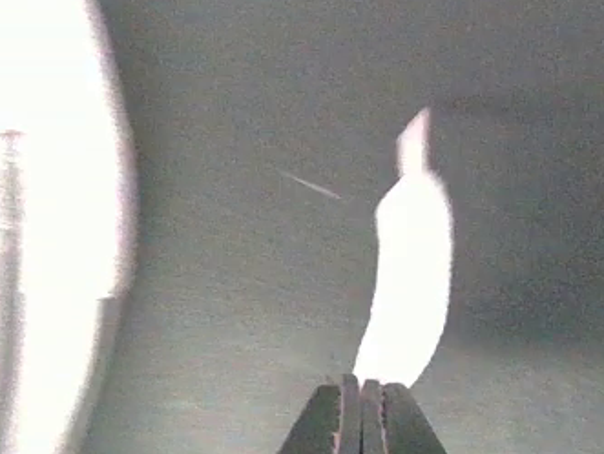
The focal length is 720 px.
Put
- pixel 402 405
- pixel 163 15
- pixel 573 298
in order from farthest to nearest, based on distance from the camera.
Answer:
pixel 163 15 → pixel 573 298 → pixel 402 405

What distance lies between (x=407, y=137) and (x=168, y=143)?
5.3cm

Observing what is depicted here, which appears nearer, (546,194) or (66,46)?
(546,194)

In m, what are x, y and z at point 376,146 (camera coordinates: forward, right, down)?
(0.148, 0.016, -0.017)

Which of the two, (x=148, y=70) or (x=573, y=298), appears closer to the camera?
(x=573, y=298)

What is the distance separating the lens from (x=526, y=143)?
0.140 m

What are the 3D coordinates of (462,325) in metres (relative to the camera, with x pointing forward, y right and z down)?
(0.144, 0.032, 0.020)

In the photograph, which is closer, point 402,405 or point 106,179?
point 402,405

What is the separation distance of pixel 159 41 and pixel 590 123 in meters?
0.094

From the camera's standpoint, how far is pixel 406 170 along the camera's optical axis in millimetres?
146

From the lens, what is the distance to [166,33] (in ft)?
0.521

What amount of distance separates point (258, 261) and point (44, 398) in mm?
58

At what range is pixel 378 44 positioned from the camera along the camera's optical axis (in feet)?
0.484

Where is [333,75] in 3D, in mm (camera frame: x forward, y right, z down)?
(150, 7, -32)

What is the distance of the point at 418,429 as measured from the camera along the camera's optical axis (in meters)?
0.076

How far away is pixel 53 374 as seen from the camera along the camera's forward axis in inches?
6.49

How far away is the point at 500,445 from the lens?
0.142 metres

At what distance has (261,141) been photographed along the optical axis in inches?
6.05

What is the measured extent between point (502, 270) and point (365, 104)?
0.044 meters

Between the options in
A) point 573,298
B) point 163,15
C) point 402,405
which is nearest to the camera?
point 402,405

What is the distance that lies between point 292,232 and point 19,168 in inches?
2.51

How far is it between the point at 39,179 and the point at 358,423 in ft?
0.363

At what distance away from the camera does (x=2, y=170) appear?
0.533 feet
